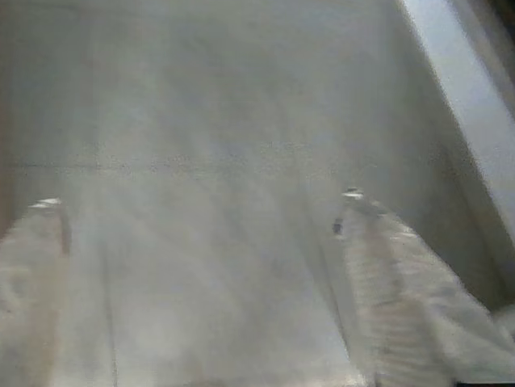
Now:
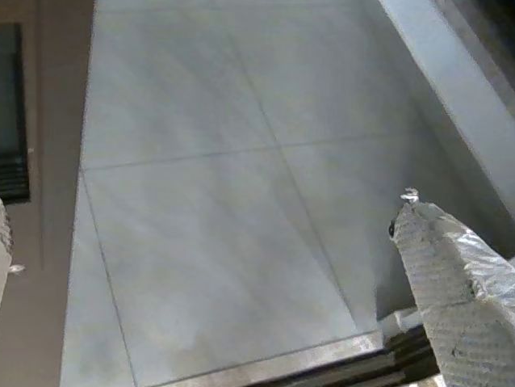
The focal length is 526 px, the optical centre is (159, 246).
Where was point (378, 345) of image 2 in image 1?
[370, 384]
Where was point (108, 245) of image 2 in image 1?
[110, 244]
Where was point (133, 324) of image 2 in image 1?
[123, 327]
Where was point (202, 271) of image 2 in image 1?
[200, 283]
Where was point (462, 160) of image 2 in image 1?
[482, 208]
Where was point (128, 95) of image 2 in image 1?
[152, 99]
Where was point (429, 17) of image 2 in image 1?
[467, 60]
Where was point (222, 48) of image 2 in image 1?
[253, 65]
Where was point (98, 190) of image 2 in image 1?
[108, 188]
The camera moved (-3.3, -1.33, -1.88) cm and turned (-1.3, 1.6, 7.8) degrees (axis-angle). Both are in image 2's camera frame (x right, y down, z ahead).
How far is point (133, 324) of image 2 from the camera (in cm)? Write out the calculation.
Same point in image 1: (123, 327)
Lens distortion: small
Corrected for the turn = (123, 327) rotated by (1.3, -1.6, -7.8) degrees = (119, 320)
Disparity in x = 119 - 133 = -14 px
Pixels from centre = 119 - 159 = -40 px
Depth = (focal length * move right - pixels from centre * move ahead) / disparity = (526 * (-3.3) - (-40) * (-1.88)) / (-14) = (-1735.8 - 75.2) / (-14) = -1811 / (-14) = 129.4 cm
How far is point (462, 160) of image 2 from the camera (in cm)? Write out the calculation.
Same point in image 1: (482, 208)
Lens distortion: small
Corrected for the turn = (482, 208) rotated by (1.3, -1.6, -7.8) degrees = (454, 155)
Disparity in x = 454 - 462 = -8 px, too small to triangulate
Depth ~ 166.0 cm
